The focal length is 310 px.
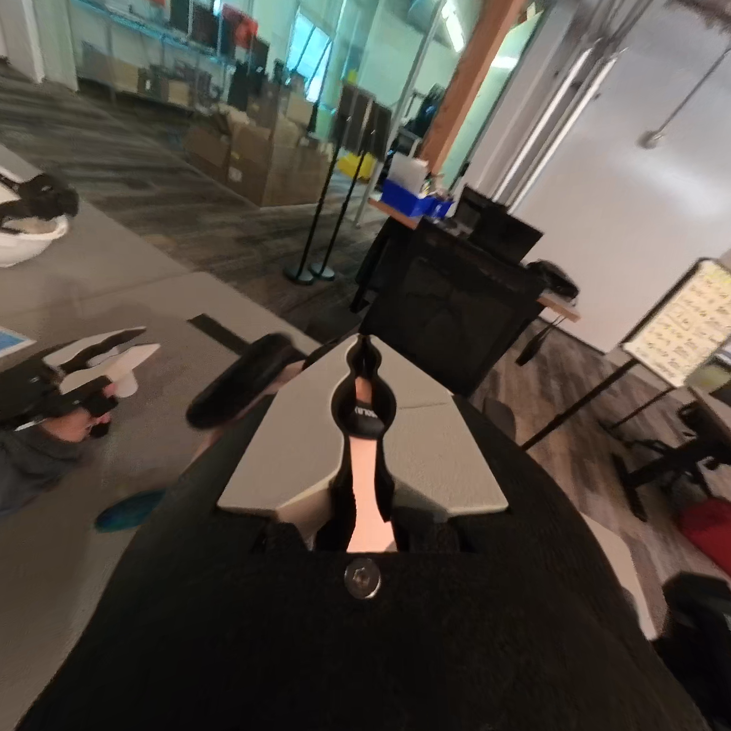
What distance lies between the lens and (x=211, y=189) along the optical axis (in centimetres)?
304.9

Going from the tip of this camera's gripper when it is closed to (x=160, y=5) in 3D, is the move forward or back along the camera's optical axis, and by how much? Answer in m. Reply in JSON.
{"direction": "forward", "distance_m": 3.486}

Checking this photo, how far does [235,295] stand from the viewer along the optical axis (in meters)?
0.787

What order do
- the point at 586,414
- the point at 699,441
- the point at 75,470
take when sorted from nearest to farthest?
the point at 75,470, the point at 699,441, the point at 586,414

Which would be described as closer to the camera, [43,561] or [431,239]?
[43,561]

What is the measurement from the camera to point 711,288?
88.5 centimetres

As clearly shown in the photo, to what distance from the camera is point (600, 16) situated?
254.4cm

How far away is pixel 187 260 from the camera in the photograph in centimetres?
201.3

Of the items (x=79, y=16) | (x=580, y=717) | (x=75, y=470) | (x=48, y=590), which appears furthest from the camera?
(x=79, y=16)

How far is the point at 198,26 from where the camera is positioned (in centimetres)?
412.8

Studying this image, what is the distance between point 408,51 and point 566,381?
392.6 centimetres

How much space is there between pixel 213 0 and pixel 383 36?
2.812m

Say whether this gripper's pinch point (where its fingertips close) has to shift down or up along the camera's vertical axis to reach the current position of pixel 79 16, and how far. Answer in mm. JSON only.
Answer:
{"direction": "up", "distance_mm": 3783}

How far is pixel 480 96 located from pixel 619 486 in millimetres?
3764

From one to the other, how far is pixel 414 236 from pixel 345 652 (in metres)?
1.055

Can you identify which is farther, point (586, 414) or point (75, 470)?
point (586, 414)

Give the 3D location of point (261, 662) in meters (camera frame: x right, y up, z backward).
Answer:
(-0.014, -0.040, -0.042)

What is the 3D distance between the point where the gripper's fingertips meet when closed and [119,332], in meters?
0.382

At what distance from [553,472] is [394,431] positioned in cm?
227.6

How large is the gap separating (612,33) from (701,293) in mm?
3716

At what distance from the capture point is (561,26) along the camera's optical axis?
264.6 cm

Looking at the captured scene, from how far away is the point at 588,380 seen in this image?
133.57 inches

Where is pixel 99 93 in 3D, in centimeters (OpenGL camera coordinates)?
(-330.1, 337.2, -380.2)

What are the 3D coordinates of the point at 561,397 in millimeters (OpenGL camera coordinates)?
(1773, -292, -2781)

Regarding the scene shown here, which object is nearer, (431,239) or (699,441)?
(431,239)

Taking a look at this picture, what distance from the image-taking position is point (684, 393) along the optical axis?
14.762 ft

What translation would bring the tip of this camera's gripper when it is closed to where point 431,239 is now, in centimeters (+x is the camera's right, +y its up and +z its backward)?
(20.9, 38.6, -81.8)
